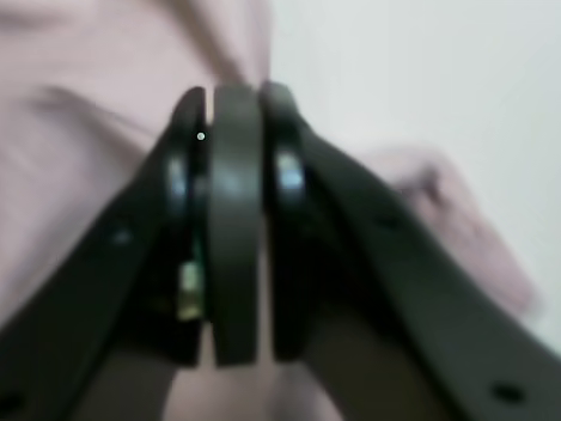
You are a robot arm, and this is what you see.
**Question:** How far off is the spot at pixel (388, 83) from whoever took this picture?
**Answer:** ~15.9 centimeters.

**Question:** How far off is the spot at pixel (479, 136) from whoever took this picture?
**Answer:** ~15.5 centimeters.

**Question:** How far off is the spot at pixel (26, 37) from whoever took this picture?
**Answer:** ~17.1 centimeters.

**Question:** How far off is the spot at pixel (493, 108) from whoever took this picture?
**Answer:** ~15.3 centimeters.

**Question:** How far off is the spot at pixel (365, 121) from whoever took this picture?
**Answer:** ~16.2 centimeters.

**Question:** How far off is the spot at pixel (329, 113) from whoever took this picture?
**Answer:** ~16.4 centimeters.

